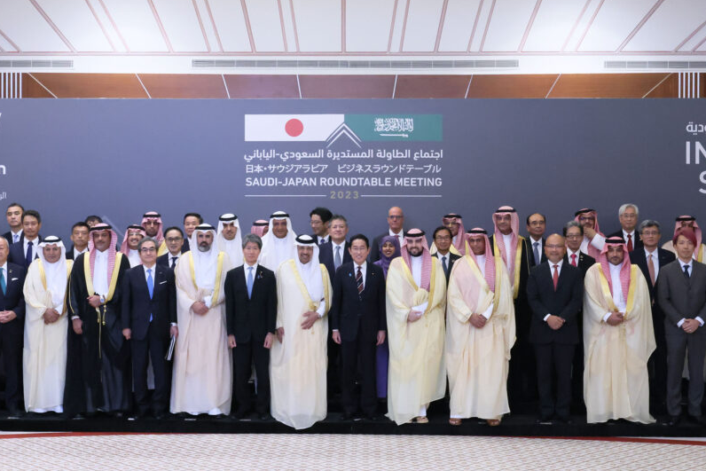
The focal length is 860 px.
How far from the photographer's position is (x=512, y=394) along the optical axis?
6.61 metres

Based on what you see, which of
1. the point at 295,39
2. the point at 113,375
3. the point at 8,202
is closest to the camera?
the point at 113,375

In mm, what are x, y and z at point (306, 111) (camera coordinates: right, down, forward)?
(-423, -1126, 7807)

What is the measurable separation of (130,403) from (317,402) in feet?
4.45

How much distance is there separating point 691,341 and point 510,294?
1.33 metres

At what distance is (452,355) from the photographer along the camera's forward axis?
611 centimetres

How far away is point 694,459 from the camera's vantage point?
523 centimetres

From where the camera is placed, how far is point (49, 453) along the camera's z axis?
17.1 feet

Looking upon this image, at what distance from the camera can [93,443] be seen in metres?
5.55

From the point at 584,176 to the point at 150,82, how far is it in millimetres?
4659

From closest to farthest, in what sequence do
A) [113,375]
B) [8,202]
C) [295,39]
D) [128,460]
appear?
[128,460], [113,375], [8,202], [295,39]

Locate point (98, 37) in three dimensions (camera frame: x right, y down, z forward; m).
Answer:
(-2.73, -2.12, 9.22)

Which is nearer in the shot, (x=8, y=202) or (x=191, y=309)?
(x=191, y=309)

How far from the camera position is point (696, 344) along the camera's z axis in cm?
614

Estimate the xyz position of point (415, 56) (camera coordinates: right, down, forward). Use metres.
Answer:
(0.67, -1.92, 9.25)

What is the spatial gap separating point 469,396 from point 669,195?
2975mm

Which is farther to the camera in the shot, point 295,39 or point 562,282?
point 295,39

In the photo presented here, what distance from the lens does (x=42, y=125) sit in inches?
306

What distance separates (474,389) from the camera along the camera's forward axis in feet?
19.9

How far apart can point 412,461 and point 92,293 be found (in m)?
2.64

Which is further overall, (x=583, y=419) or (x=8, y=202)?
(x=8, y=202)

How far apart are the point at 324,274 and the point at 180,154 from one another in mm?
2319

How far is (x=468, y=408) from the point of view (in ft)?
19.8
